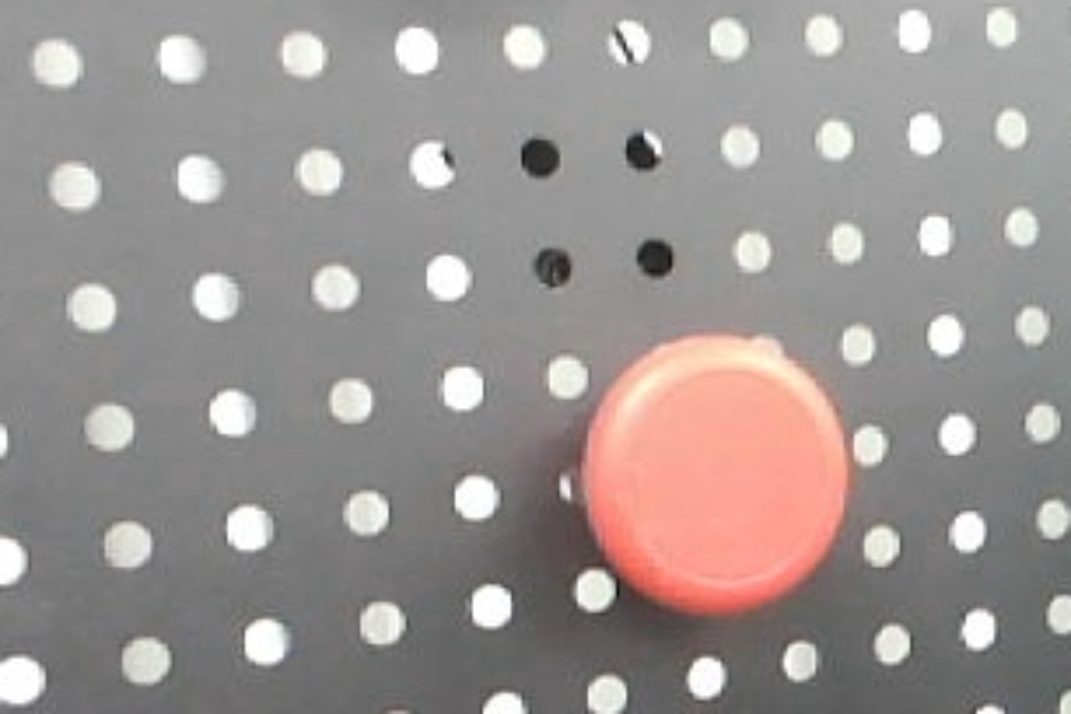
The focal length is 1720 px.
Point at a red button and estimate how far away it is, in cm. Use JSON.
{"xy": [715, 477], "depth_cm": 24.1}
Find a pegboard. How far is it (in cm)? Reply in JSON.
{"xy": [180, 173], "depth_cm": 23.2}
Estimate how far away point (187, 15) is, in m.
0.231
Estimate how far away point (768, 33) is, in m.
0.260
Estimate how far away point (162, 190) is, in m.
0.231
